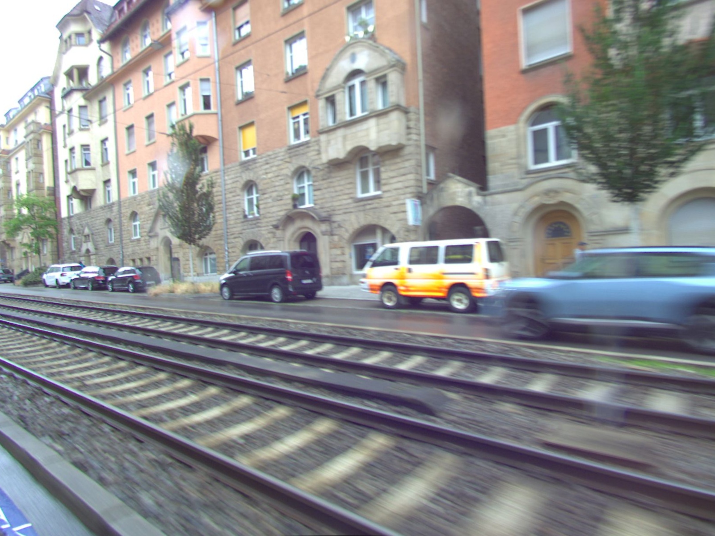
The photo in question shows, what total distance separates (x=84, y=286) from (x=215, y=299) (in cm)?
1363

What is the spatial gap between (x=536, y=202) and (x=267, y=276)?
32.1 ft

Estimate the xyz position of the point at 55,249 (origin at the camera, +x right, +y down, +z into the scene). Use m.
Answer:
(-31.19, -1.90, 44.74)

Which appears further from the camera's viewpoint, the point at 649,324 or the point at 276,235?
the point at 276,235

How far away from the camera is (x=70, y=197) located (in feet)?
135

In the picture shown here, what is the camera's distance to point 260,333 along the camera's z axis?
9694 mm

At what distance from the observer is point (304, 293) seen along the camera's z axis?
16.4 m

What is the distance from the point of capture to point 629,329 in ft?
23.1

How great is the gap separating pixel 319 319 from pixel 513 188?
855 cm

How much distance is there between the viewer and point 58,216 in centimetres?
4516

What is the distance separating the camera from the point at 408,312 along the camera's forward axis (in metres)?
12.8

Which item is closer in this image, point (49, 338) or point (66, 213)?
point (49, 338)

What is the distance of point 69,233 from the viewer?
4151cm

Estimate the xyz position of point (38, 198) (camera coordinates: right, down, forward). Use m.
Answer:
(-27.12, -5.70, 36.84)

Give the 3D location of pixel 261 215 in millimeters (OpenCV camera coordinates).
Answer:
(-5199, -2801, 23959)

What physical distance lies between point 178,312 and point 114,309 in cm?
384

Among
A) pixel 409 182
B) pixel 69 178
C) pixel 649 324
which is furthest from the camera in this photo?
pixel 69 178

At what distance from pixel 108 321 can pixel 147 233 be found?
20024 mm

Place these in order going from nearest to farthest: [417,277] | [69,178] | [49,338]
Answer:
[49,338]
[417,277]
[69,178]

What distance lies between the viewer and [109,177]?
3559cm

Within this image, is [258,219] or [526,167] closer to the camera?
[526,167]

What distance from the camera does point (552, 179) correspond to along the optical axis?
14915 millimetres

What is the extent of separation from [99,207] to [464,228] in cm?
3127
